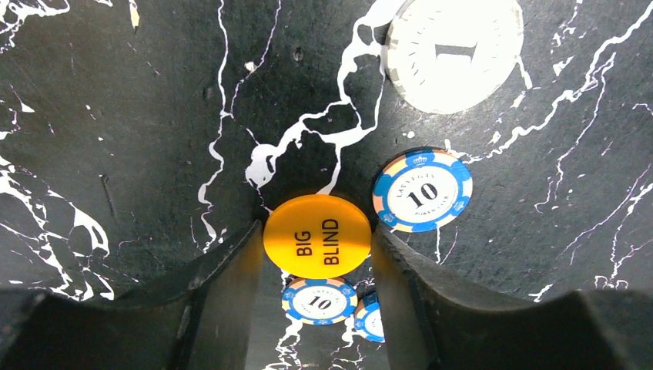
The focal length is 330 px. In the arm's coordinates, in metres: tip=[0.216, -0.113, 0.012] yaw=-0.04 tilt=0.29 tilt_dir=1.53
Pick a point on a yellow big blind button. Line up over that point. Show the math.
Yellow big blind button: pixel (316, 233)
Going straight down, the gripper lands at: (315, 227)
Error right in the image ≈ 0.001 m
Error up in the image ≈ 0.005 m
Image right, in the arm's axes = (cos(yaw), sin(yaw)) = (cos(-0.04), sin(-0.04)) = (0.999, -0.040)
Image up, in the arm's axes = (-sin(yaw), cos(yaw)) = (0.040, 0.999)
Move = error right · image right + error up · image up = 0.001 · (0.999, -0.040) + 0.005 · (0.040, 0.999) = (0.001, 0.005) m
Target = tip + move = (0.216, -0.113) + (0.001, 0.005) = (0.217, -0.108) m
Distance to move = √(0.001² + 0.005²) = 0.005 m
Already lined up (within 0.02 m)? 0.005 < 0.02, so yes
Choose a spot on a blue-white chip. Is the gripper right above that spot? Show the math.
Blue-white chip: pixel (423, 186)
Going straight down, the gripper lands at: (315, 227)
Error right in the image ≈ 0.044 m
Error up in the image ≈ 0.025 m
Image right, in the arm's axes = (cos(yaw), sin(yaw)) = (cos(-0.04), sin(-0.04)) = (0.999, -0.040)
Image up, in the arm's axes = (-sin(yaw), cos(yaw)) = (0.040, 0.999)
Move = error right · image right + error up · image up = 0.044 · (0.999, -0.040) + 0.025 · (0.040, 0.999) = (0.045, 0.023) m
Target = tip + move = (0.216, -0.113) + (0.045, 0.023) = (0.261, -0.090) m
Distance to move = √(0.045² + 0.023²) = 0.051 m
Lined up (within 0.02 m)? 0.051 ≥ 0.02, so no
